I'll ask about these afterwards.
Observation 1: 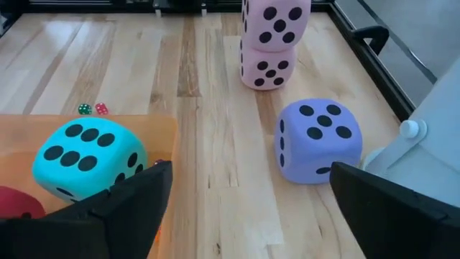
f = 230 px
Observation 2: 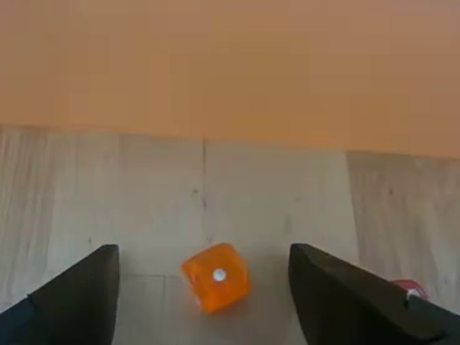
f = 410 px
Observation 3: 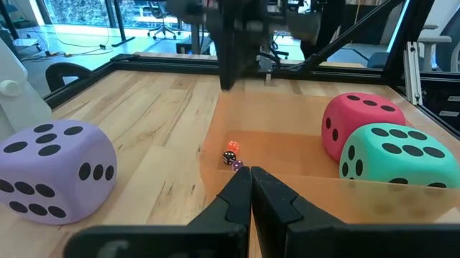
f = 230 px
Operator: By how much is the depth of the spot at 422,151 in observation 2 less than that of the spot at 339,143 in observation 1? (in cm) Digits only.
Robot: 11.6
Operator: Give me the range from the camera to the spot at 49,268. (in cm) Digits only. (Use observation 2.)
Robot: 10.5
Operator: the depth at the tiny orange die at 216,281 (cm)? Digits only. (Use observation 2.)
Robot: 10.5
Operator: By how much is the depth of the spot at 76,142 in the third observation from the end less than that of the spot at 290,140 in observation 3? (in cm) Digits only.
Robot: 13.6
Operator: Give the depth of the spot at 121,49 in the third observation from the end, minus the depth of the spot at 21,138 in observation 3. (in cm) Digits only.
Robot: 24.4
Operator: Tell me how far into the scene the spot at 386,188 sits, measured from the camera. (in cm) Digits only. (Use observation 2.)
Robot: 12.7
